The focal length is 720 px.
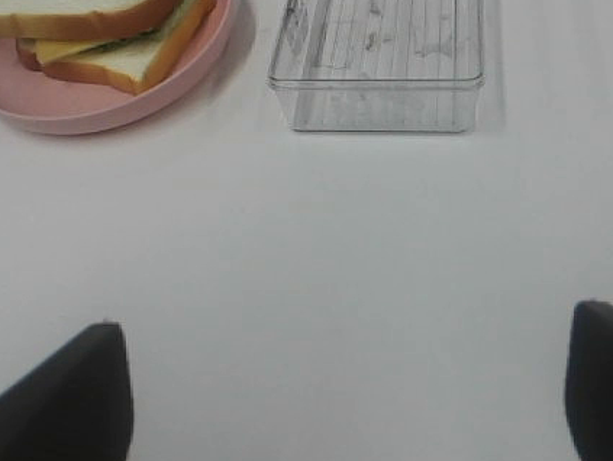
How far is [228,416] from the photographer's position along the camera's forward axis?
373 mm

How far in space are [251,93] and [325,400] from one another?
235mm

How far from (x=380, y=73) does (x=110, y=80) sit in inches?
7.57

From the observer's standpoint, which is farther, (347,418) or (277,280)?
(277,280)

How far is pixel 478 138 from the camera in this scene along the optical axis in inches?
18.03

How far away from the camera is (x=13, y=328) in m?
0.42

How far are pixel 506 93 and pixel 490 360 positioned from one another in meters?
0.20

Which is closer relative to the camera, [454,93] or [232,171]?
[454,93]

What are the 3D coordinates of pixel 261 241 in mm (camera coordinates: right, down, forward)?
(-27, 6, 434)

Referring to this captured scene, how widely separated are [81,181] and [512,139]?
28.0cm

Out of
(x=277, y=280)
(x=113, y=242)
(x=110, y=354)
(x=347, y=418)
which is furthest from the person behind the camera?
(x=113, y=242)

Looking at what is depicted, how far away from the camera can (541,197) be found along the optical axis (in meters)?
0.42

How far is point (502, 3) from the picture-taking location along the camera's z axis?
0.53 metres

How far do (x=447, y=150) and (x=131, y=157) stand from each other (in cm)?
21.0

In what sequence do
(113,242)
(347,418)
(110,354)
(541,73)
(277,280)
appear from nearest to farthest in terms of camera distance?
(110,354) → (347,418) → (277,280) → (113,242) → (541,73)

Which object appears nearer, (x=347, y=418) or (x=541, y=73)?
(x=347, y=418)

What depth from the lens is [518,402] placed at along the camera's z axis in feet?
1.17

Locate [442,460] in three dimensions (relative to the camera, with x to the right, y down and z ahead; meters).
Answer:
(0.063, 0.106, 0.345)

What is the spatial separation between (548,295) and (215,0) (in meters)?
0.34

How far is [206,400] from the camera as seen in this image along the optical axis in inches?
14.95

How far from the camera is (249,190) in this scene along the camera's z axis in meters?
0.46

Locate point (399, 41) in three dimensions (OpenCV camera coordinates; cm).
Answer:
(6.8, -13.9, 52.1)

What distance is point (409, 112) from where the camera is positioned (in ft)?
1.48
